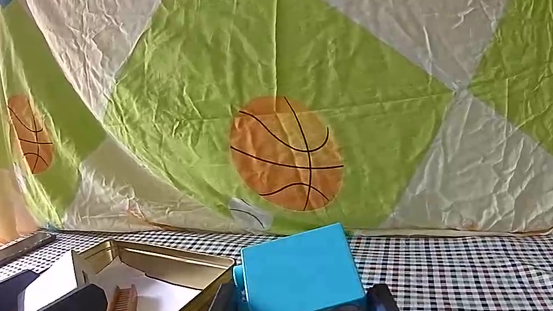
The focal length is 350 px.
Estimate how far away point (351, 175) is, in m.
0.463
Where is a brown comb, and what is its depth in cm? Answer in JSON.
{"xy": [122, 307], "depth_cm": 30.1}
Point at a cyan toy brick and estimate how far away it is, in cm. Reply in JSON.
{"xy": [302, 281], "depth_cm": 11.2}
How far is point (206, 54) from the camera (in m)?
0.445
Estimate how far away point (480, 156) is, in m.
0.430
